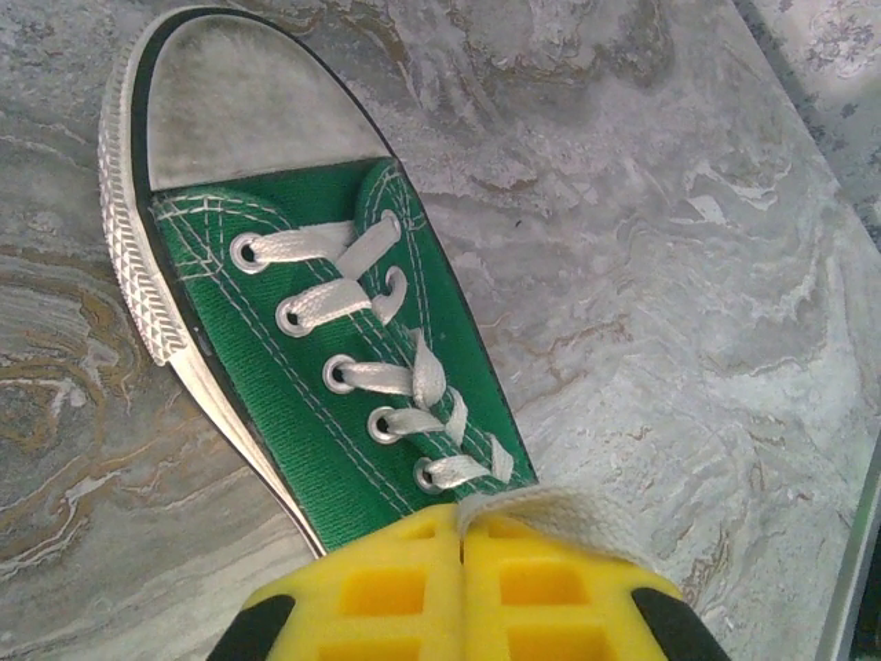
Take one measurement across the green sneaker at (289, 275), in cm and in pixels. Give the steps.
Actual size ≈ 8.6 cm
Edges: (145, 341), (425, 214)
Size in pixels = √((425 - 145)² + (341 - 214)²) = 307 px
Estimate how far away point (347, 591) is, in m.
0.07
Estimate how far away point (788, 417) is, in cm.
31.2
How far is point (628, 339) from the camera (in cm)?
25.4
